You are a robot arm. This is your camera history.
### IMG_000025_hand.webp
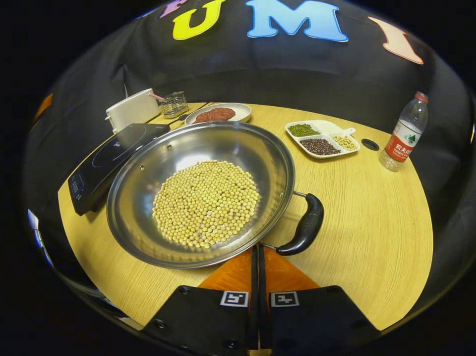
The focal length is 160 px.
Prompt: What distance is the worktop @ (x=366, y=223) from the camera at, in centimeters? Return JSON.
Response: {"answer_cm": 18}

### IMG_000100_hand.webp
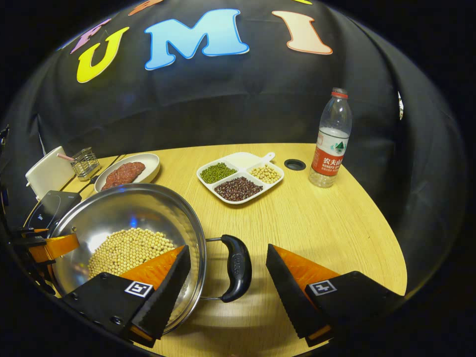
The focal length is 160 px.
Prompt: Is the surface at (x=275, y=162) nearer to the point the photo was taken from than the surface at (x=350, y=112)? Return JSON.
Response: {"answer": false}

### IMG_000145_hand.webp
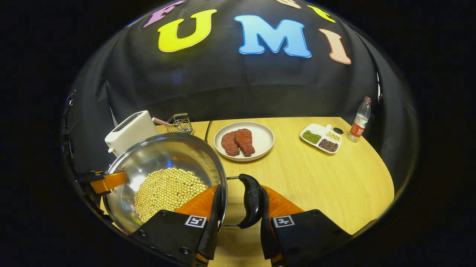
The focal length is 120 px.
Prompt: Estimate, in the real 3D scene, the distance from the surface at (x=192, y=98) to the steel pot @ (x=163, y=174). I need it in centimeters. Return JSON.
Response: {"answer_cm": 48}

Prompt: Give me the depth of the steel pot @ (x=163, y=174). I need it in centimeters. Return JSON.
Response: {"answer_cm": 22}

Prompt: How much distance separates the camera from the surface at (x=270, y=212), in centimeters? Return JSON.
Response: {"answer_cm": 8}

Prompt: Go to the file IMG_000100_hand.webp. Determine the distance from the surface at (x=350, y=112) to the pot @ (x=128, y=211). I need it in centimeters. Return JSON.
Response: {"answer_cm": 45}

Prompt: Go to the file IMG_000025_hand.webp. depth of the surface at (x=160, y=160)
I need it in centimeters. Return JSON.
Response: {"answer_cm": 27}

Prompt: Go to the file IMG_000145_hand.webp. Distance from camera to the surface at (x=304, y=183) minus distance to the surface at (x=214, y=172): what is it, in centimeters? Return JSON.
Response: {"answer_cm": 8}

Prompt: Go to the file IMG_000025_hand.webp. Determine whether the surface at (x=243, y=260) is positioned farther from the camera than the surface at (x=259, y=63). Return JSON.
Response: {"answer": false}

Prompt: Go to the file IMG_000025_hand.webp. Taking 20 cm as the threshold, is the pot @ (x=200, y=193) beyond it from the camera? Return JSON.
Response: {"answer": true}

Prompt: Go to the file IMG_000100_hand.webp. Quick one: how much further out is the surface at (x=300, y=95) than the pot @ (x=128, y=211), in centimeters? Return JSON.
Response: {"answer_cm": 21}

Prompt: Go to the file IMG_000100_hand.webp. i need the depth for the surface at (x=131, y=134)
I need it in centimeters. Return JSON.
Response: {"answer_cm": 53}

